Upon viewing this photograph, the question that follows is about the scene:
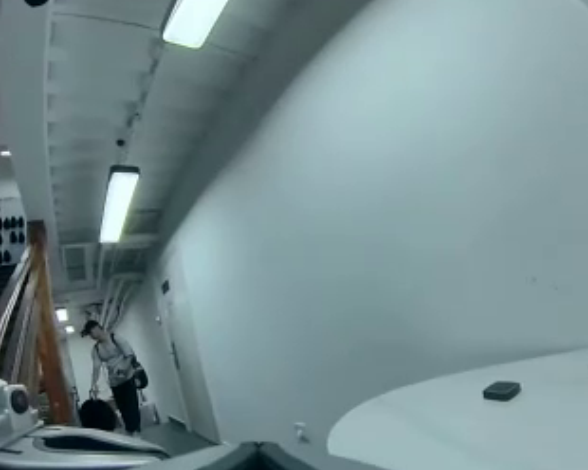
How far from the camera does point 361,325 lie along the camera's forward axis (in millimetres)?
1192

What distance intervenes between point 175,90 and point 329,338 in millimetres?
1849

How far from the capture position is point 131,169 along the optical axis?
1.907m

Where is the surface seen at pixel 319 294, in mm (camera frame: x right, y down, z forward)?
(128, 287, 1380)

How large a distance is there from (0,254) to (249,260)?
682.4 cm

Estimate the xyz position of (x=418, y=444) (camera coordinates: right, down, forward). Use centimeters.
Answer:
(24.7, 37.7, 43.0)

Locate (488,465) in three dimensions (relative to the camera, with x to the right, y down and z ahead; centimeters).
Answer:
(30.7, 32.1, 30.2)

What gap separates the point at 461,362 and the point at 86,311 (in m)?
5.043

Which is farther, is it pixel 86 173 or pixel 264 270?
pixel 86 173

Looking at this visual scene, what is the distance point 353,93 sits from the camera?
1237mm

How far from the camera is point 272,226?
5.445 feet

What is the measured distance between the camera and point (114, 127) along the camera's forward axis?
1916 mm

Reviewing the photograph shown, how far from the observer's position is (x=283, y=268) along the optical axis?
1584 millimetres

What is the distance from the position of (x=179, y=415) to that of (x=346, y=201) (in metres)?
3.629

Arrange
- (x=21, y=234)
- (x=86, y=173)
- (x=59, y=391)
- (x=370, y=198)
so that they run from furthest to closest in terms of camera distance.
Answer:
(x=21, y=234)
(x=86, y=173)
(x=59, y=391)
(x=370, y=198)

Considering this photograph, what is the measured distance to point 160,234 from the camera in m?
3.238

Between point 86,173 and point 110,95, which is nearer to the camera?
point 110,95

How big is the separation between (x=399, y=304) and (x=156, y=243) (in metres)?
3.126

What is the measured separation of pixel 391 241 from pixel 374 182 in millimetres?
246

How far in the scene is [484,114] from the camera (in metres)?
0.849

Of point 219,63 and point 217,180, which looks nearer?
point 219,63

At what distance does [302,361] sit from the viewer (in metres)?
1.455

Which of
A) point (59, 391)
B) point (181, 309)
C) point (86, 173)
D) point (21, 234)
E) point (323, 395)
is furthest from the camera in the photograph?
point (21, 234)
